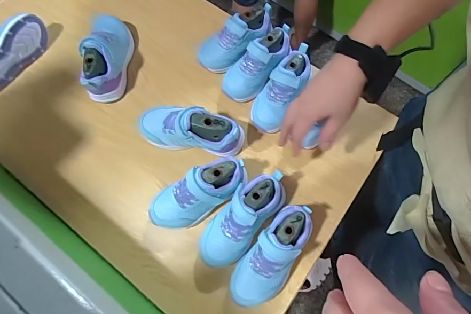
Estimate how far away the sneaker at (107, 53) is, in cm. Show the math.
Edges: (113, 16), (95, 101)
Actual size across the line of sight ≈ 15.7 cm
Size in the image = √((113 - 95)² + (101 - 16)²) = 87 px
Focal length ≈ 320 px
Distance = focal length · actual size / size in the image = 320 · 15.7 / 87 = 57.7 cm
